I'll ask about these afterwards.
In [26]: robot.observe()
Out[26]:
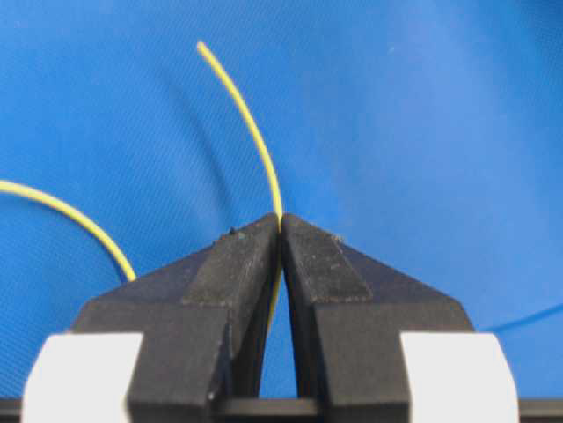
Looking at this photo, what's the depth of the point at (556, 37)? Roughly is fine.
Approximately 0.24 m
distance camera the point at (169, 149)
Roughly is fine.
Approximately 0.19 m
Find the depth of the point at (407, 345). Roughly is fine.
Approximately 0.07 m
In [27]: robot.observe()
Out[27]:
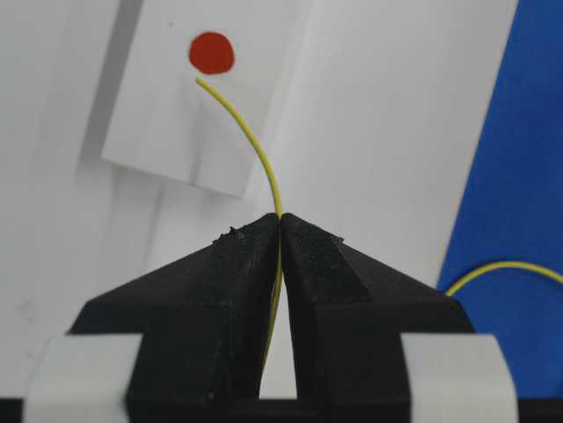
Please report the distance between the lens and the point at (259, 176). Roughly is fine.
Approximately 0.23 m
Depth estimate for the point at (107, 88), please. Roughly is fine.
Approximately 0.22 m
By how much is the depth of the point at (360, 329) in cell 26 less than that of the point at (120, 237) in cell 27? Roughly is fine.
0.15 m
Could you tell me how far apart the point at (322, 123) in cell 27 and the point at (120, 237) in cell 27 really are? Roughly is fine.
Approximately 0.09 m
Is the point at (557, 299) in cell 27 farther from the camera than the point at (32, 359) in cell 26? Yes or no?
Yes
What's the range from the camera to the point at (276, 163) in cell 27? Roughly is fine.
Approximately 0.23 m
